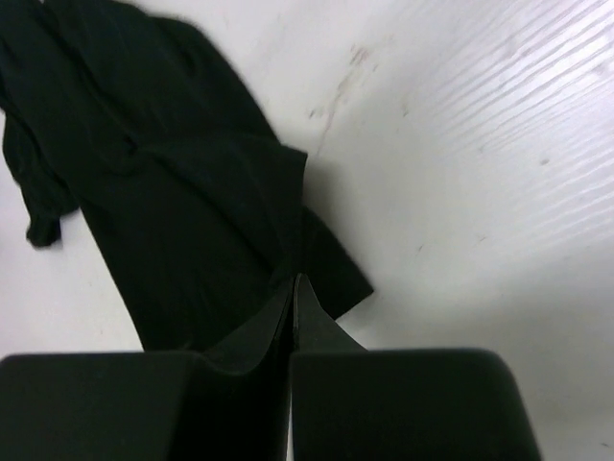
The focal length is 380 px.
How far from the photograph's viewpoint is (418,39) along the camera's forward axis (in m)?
0.157

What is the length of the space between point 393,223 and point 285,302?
0.263 ft

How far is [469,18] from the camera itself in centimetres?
14.5

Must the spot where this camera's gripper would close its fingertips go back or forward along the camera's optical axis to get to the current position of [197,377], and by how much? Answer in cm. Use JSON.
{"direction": "back", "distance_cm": 11.4}

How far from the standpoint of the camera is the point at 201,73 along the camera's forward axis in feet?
0.749

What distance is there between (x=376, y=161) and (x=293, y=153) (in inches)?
1.72

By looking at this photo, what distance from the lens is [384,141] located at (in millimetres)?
173

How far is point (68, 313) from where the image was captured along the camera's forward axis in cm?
41.4

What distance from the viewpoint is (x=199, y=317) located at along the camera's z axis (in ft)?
0.888

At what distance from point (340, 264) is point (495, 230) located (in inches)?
2.88

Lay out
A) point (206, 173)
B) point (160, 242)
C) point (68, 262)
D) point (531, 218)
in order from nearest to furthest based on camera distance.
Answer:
point (531, 218)
point (206, 173)
point (160, 242)
point (68, 262)

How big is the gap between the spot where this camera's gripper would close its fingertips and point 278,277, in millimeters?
59

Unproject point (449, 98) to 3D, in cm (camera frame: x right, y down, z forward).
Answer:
(5.8, -5.5, 15.3)

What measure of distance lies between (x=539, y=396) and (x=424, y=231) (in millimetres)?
79

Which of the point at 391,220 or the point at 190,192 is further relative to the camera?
the point at 190,192

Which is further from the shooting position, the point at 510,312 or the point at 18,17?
the point at 18,17

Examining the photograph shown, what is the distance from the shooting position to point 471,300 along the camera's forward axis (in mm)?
159

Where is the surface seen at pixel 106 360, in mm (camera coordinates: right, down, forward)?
(-18, 11, 34)

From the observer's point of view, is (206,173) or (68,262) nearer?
(206,173)

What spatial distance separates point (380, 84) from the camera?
170mm

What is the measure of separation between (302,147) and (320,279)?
70 mm

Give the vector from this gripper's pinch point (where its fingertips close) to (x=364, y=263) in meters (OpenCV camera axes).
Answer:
(0.032, -0.005, 0.038)

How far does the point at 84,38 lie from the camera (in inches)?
11.43

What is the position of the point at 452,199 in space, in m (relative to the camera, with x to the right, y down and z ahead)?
(0.060, -0.015, 0.158)

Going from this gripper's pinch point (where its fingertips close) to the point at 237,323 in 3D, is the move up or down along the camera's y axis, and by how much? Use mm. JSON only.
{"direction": "down", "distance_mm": 39}

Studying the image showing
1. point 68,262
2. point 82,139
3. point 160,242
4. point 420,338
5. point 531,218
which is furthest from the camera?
point 68,262

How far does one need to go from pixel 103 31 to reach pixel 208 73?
0.386 feet
